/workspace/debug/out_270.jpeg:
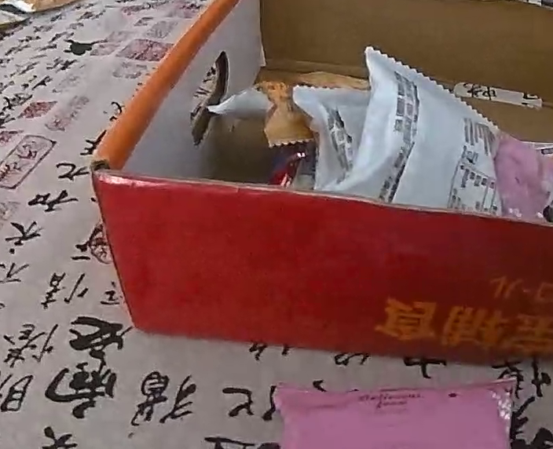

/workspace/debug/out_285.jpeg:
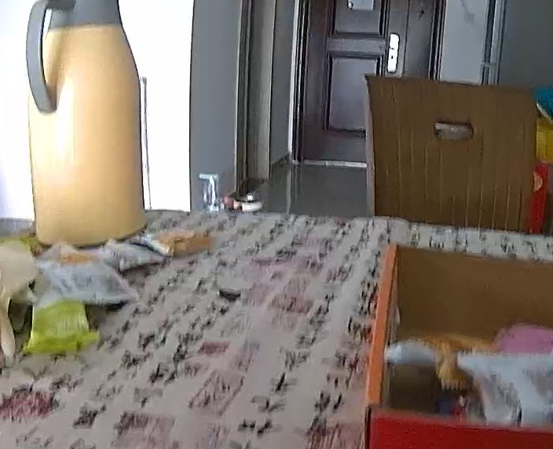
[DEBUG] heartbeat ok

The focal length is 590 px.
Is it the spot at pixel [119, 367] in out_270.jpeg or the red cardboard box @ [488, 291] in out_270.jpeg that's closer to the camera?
It looks like the red cardboard box @ [488, 291] in out_270.jpeg is nearer.

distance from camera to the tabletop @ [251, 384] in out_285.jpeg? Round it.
About 38 centimeters.

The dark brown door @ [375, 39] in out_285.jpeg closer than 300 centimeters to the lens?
No

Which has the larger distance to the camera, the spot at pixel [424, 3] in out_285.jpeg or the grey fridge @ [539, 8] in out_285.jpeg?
The spot at pixel [424, 3] in out_285.jpeg sits farther back.

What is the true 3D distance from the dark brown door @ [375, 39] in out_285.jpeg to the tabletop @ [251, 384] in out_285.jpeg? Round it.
Somewhere around 464 centimeters.

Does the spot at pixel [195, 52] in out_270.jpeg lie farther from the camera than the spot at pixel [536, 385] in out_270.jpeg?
Yes

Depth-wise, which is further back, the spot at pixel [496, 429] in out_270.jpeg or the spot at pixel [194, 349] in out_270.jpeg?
The spot at pixel [194, 349] in out_270.jpeg is farther.

